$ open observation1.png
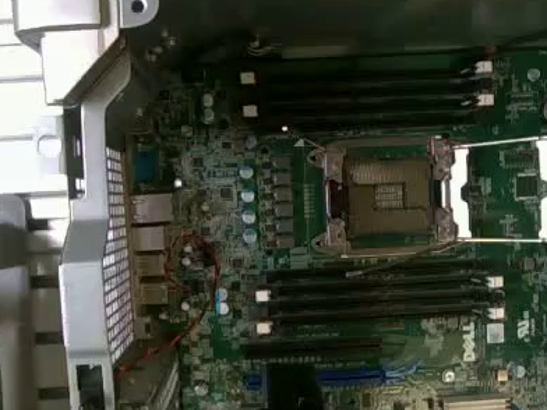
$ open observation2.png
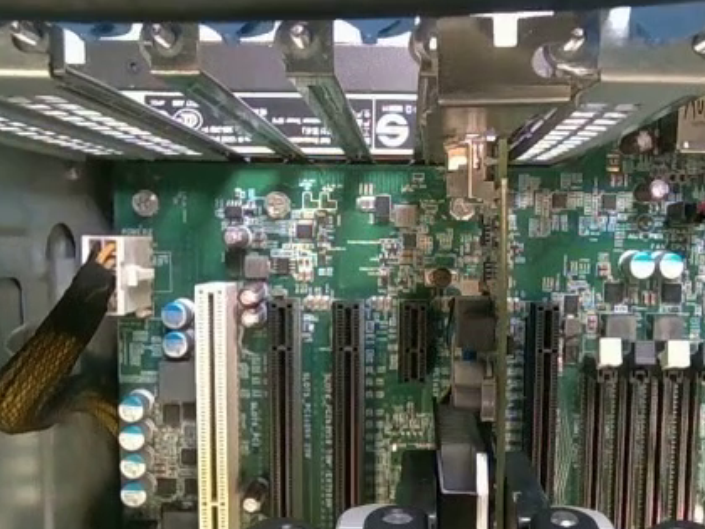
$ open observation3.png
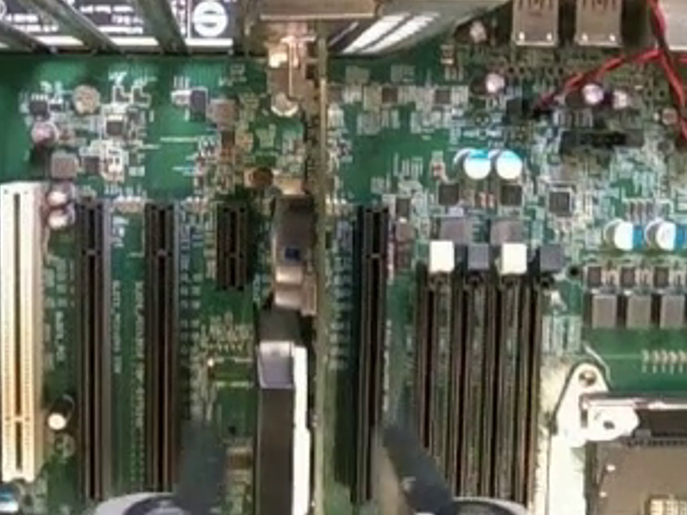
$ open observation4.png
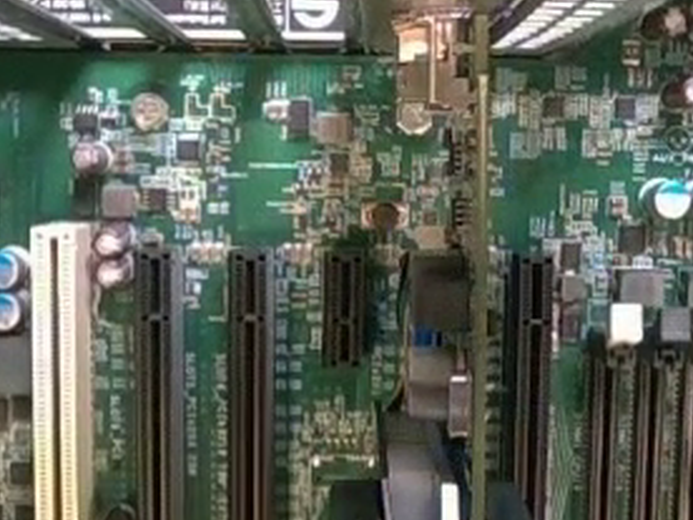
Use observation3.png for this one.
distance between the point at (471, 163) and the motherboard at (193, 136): 81 mm
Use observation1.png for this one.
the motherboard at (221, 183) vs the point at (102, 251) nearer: the point at (102, 251)
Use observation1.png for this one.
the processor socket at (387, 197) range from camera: 360 mm
